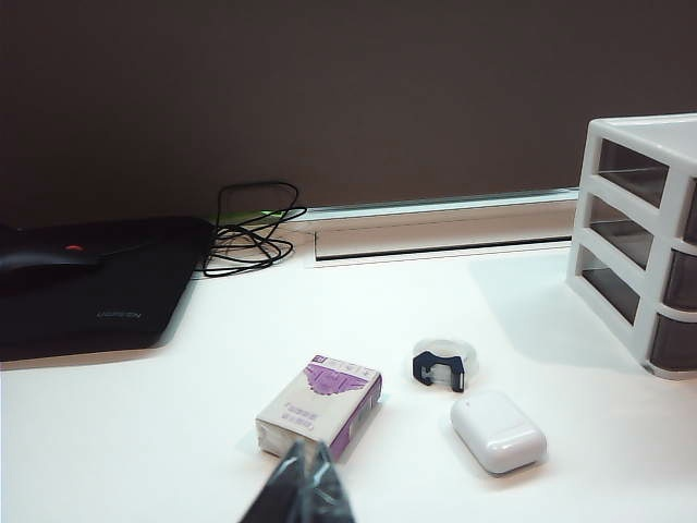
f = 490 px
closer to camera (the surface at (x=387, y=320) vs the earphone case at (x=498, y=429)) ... the earphone case at (x=498, y=429)
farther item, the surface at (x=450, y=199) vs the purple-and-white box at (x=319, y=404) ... the surface at (x=450, y=199)
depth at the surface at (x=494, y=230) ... 62.6 centimetres
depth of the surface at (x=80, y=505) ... 28.9 centimetres
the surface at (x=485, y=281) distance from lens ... 50.8 centimetres
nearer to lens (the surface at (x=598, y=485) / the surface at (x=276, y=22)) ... the surface at (x=598, y=485)
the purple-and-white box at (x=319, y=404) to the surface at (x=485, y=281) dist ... 25.9 centimetres
